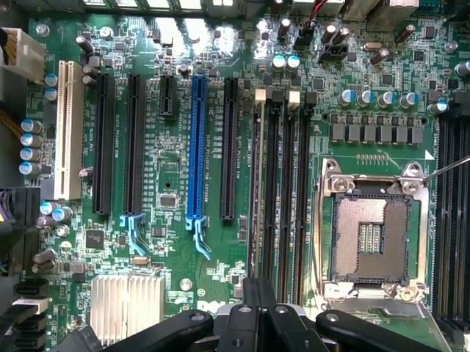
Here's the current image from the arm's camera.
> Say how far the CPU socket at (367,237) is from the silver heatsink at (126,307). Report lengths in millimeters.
around 165 mm
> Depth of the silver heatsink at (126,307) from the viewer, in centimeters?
around 18.6 cm
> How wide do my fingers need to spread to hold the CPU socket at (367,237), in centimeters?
around 4.9 cm
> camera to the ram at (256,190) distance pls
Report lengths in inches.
around 7.6 in
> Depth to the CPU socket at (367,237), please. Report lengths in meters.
around 0.192 m
